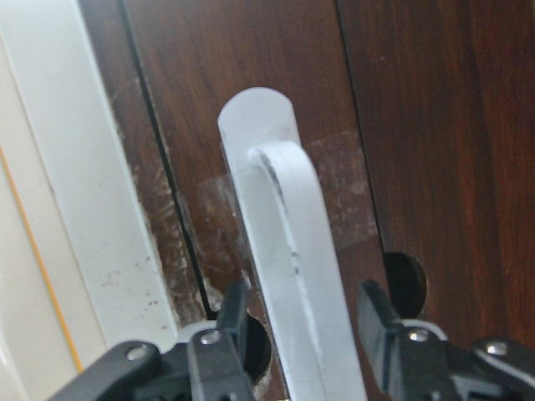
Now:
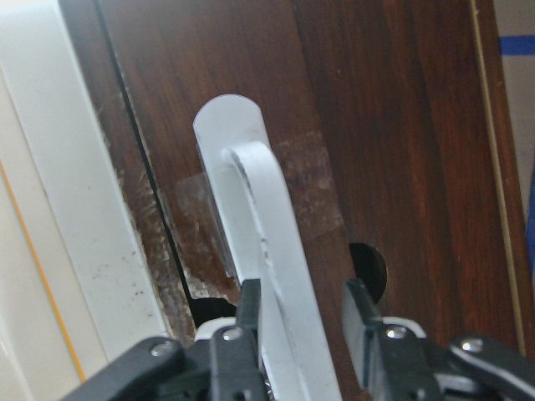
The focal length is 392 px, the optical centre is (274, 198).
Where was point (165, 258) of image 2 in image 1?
[183, 266]
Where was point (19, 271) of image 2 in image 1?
[23, 276]
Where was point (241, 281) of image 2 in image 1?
[265, 295]
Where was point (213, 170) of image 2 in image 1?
[238, 172]
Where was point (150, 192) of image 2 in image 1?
[168, 192]
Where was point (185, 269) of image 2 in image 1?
[205, 279]
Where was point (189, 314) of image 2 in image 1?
hidden
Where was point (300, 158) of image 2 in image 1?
[335, 156]
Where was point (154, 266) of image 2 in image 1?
[170, 273]
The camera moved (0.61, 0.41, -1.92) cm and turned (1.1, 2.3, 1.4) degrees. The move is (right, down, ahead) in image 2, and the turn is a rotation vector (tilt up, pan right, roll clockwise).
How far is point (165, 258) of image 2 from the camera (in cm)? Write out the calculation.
Same point in image 1: (183, 266)
Lens distortion: small
With the camera's turn undone = (183, 266) rotated by (-1.1, -2.3, -1.4) degrees = (168, 277)
Parallax in y = 277 - 258 = 19 px
Pixels from centre = 277 - 198 = 79 px
Depth = (focal length * move down - pixels from centre * move ahead) / parallax = (392 * 0.41 - 79 * (-1.92)) / 19 = (160.72 - (-151.68)) / 19 = 312.4 / 19 = 16.4 cm
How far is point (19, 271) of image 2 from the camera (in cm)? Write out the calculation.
Same point in image 1: (23, 276)
Lens distortion: small
With the camera's turn undone = (23, 276) rotated by (-1.1, -2.3, -1.4) degrees = (1, 293)
Parallax in y = 293 - 271 = 22 px
Pixels from centre = 293 - 198 = 95 px
Depth = (focal length * move down - pixels from centre * move ahead) / parallax = (392 * 0.41 - 95 * (-1.92)) / 22 = (160.72 - (-182.4)) / 22 = 343.12 / 22 = 15.6 cm
